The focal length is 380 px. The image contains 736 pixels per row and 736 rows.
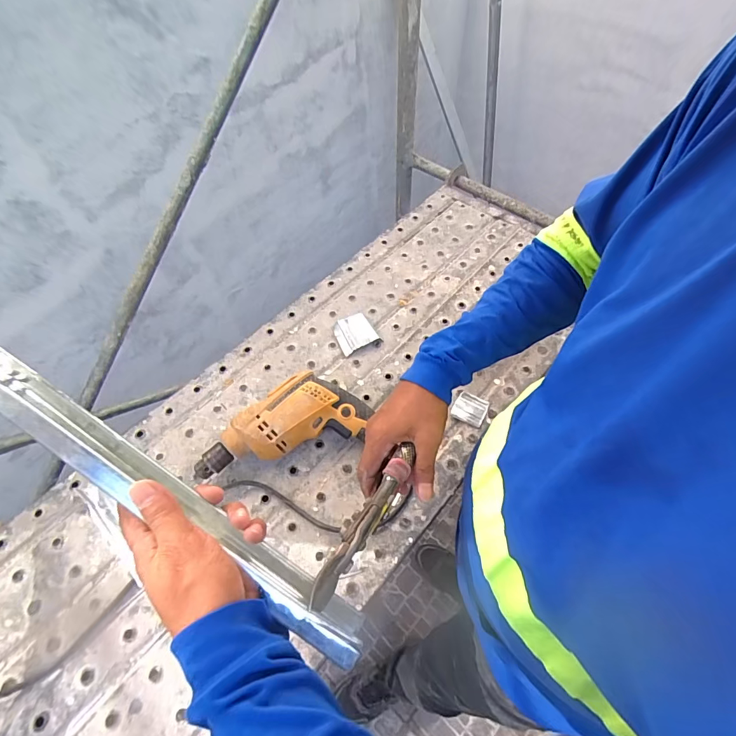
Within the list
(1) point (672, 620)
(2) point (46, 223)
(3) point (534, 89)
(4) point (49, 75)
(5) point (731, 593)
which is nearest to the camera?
(5) point (731, 593)

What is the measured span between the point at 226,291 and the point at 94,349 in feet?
0.99

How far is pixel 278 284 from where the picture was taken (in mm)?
1045

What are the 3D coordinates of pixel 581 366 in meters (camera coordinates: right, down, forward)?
(0.140, -0.001, 0.252)

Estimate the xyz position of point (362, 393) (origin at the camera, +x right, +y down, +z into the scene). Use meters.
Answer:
(-0.008, 0.039, 0.598)

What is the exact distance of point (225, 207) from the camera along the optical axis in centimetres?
78.9

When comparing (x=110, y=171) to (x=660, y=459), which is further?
(x=110, y=171)

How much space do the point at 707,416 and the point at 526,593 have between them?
172 millimetres

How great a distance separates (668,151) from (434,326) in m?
0.43

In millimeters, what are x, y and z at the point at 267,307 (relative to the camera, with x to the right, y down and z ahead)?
(-274, -164, 1052)

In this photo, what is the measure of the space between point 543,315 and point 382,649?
1194 millimetres

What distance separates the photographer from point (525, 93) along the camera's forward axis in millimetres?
1020

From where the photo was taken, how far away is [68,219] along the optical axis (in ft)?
1.96

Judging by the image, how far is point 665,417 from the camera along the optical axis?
0.19 meters

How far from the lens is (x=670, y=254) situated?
212 millimetres

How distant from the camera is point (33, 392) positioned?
0.34 metres

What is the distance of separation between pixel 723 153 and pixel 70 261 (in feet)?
2.64

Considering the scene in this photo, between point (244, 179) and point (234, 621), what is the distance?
783mm

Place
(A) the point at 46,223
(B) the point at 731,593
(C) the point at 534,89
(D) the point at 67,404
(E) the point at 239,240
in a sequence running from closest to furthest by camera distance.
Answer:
(B) the point at 731,593 → (D) the point at 67,404 → (A) the point at 46,223 → (E) the point at 239,240 → (C) the point at 534,89

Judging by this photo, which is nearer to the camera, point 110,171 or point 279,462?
point 279,462

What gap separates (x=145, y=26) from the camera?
0.53 metres

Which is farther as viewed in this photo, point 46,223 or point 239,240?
point 239,240

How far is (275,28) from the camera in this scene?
654mm
